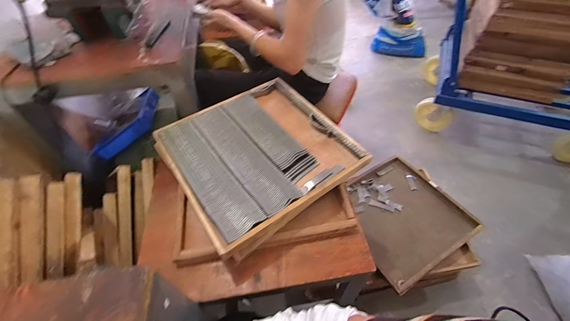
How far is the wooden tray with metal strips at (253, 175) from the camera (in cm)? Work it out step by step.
Endpoints: (211, 244), (367, 149)
Physical span ≈ 45.6 cm
Apparent span = sqrt((367 - 211)^2 + (244 - 149)^2) = 183 px
Focal length ≈ 270 px
Distance = focal length * physical span / apparent span = 270 * 45.6 / 183 = 67.3 cm
